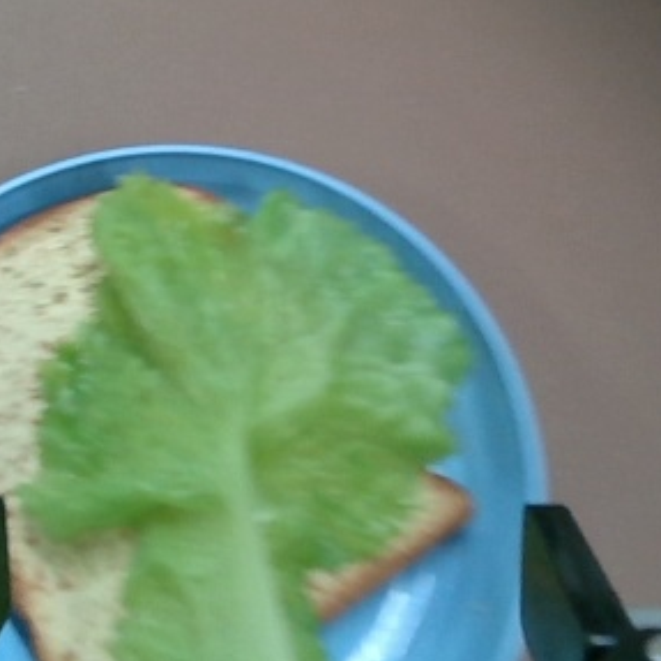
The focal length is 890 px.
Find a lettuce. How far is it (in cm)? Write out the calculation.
Position in the image: (249, 397)
Endpoints: (44, 412), (399, 527)
Apparent span = √((399 − 44)² + (527 − 412)²) = 373 px
Actual span ≈ 9.8 cm
Distance from the camera = focal length × actual span / apparent span = 890 × 9.8 / 373 = 23.4 cm
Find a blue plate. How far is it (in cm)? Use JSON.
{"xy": [424, 657], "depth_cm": 23.3}
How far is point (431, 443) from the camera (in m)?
0.241
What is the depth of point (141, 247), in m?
0.244
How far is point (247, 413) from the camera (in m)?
0.222
